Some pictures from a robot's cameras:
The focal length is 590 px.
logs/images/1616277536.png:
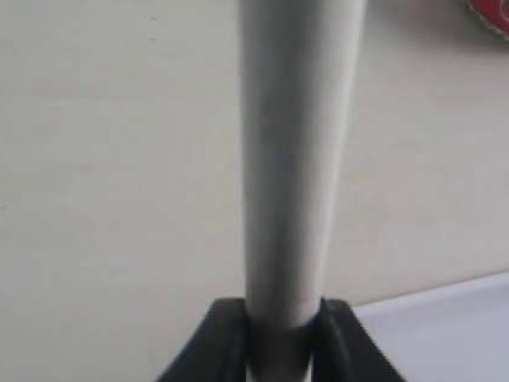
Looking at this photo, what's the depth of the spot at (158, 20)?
37.9 cm.

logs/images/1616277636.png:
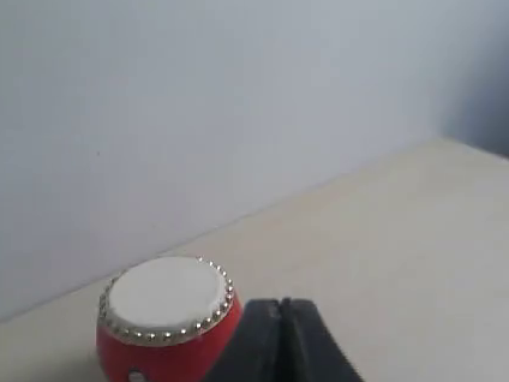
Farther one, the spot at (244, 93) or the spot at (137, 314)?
The spot at (244, 93).

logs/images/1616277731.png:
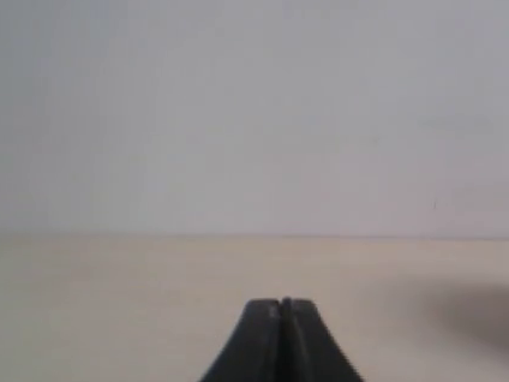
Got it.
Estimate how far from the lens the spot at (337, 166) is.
68.0 cm.

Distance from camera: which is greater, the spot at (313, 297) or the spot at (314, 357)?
The spot at (313, 297).

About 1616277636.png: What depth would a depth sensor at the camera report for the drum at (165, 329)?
50.6 cm.

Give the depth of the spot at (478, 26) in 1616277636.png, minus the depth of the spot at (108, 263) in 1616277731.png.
37.2 cm.

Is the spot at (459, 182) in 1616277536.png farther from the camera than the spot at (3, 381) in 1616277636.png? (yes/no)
No.

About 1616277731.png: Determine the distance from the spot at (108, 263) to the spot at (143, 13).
26.7 cm.

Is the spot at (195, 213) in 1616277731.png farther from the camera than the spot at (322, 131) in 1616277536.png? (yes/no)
Yes.

